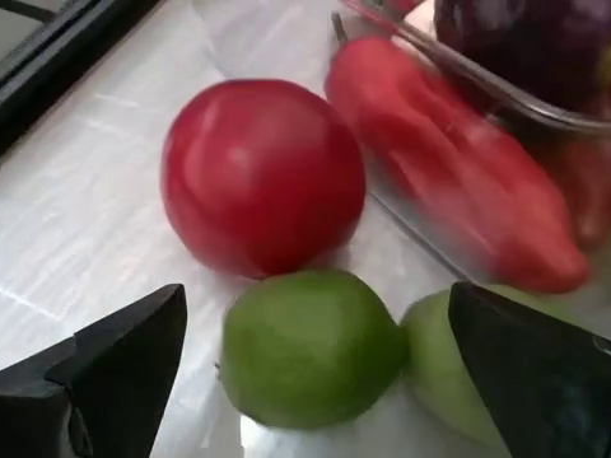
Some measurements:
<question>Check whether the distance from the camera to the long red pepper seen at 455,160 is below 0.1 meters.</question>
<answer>no</answer>
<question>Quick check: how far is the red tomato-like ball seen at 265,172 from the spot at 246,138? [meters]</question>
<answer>Around 0.011 meters.</answer>
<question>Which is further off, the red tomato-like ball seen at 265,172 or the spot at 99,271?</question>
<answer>The spot at 99,271 lies farther out.</answer>
